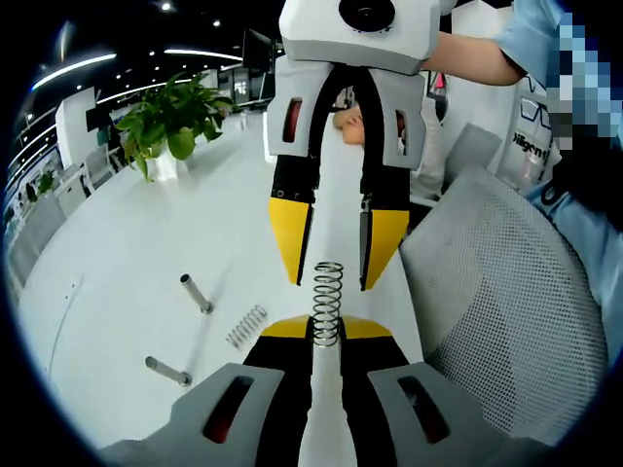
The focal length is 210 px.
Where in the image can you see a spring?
(328, 303)

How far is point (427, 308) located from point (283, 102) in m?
0.24

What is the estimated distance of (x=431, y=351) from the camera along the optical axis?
17.5 cm

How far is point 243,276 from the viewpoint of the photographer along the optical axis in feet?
0.80

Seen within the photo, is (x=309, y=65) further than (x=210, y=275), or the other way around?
(x=210, y=275)

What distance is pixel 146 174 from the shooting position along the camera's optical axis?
1.407 ft

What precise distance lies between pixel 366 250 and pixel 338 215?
242mm

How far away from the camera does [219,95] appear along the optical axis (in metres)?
0.44

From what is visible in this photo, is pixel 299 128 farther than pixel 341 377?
No

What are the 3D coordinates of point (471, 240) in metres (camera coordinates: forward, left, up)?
(0.177, -0.163, -0.014)

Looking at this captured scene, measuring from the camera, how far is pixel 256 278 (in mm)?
241

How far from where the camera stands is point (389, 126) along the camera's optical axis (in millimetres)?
92

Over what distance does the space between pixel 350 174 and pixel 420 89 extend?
39.9cm

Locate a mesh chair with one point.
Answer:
(516,293)

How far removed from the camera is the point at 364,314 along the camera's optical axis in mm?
206

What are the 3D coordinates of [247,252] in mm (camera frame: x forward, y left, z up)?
(276, 101, -34)

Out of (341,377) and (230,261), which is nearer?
(341,377)

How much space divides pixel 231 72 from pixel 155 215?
5975 millimetres

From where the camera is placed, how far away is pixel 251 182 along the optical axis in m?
0.45
